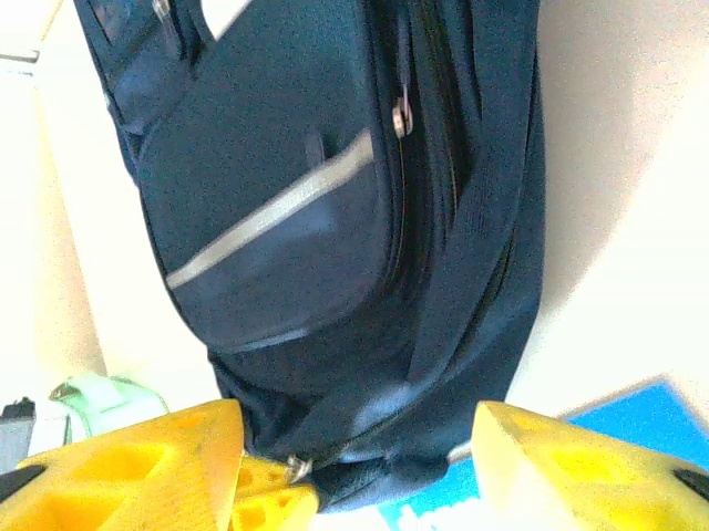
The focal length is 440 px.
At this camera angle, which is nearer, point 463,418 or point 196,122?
point 463,418

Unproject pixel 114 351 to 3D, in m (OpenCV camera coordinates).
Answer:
(-0.338, 0.122, 0.615)

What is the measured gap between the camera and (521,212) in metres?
0.15

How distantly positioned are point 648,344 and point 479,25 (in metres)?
0.13

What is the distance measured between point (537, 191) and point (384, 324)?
0.08 metres

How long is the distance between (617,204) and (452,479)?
0.17 meters

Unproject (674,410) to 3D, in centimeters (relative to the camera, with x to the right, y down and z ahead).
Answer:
(12.2, 5.5, 16.3)

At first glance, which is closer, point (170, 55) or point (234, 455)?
point (234, 455)

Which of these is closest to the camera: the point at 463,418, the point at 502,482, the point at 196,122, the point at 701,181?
the point at 502,482

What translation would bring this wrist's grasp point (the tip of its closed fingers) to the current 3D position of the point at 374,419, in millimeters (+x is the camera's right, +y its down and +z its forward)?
(8, 29, 82)

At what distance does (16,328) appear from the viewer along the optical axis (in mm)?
604

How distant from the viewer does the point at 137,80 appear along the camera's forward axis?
0.972 feet

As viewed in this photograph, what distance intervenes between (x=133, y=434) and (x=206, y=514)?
0.02 metres

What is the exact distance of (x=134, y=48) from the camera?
11.44 inches

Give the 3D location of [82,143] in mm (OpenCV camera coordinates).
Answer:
(-342, -155, 546)

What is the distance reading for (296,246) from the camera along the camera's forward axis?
214 millimetres

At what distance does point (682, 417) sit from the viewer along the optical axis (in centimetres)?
16.2

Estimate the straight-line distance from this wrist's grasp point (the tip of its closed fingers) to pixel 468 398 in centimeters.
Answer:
10.3

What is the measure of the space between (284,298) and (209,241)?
75 millimetres

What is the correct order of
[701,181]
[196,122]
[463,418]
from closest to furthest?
[701,181] < [463,418] < [196,122]

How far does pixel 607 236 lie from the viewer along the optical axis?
168 millimetres

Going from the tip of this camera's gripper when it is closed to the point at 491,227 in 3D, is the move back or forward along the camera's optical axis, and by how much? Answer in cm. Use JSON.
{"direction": "forward", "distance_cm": 5.2}

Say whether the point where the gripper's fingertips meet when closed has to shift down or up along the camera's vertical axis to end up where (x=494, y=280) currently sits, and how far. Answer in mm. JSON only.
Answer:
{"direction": "up", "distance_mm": 28}

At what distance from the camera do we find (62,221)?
25.41 inches

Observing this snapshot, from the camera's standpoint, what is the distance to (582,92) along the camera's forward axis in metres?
0.17

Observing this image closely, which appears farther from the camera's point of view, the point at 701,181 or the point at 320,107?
the point at 320,107
